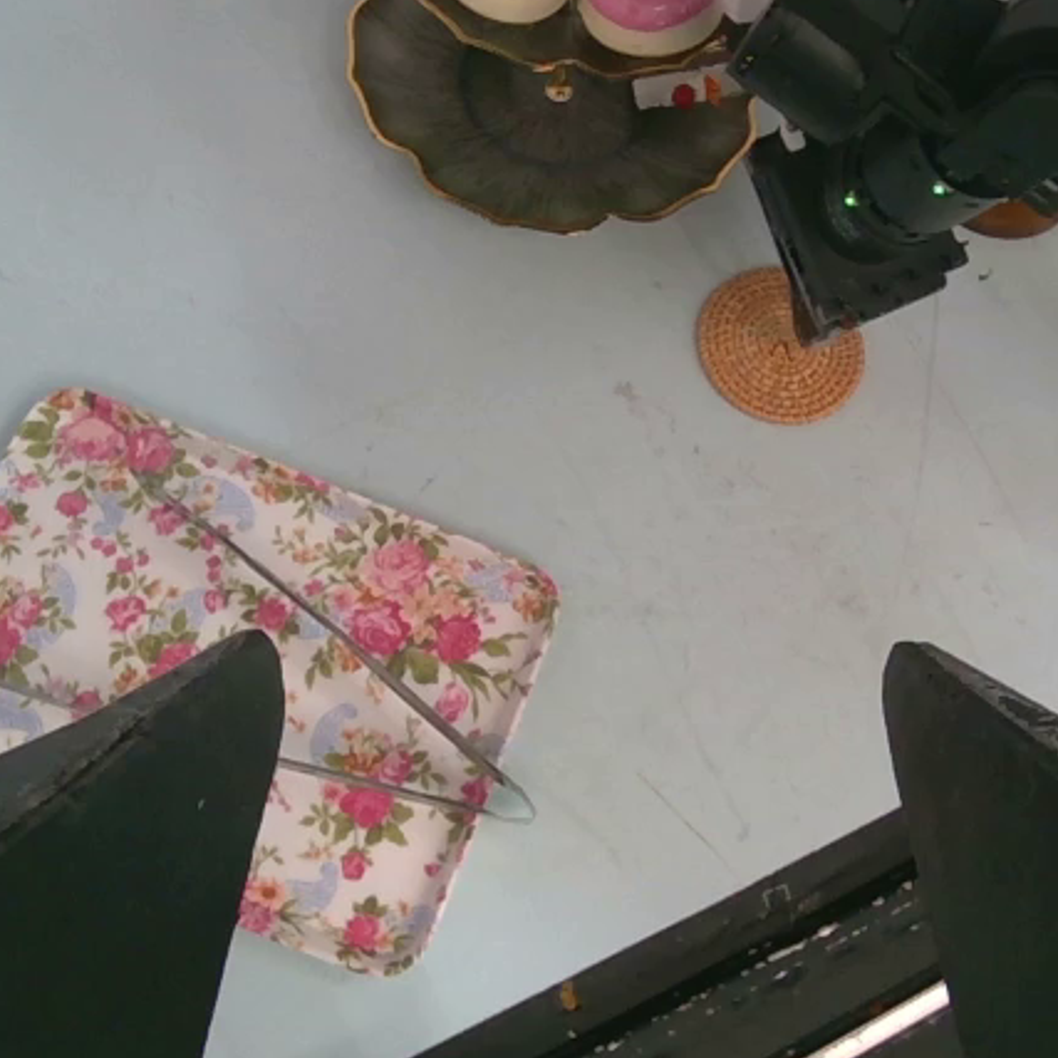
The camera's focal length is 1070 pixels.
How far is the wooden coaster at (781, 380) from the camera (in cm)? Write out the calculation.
Actual size ≈ 9.8 cm
Edge pixels: (710, 299), (841, 405)
Size in pixels = √((841 − 710)² + (405 − 299)²) = 169 px
Distance from the camera = focal length × actual size ÷ size in pixels = 1070 × 9.8 ÷ 169 = 62.0 cm
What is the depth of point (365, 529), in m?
0.563
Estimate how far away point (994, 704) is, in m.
0.112
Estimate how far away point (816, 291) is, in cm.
50.1
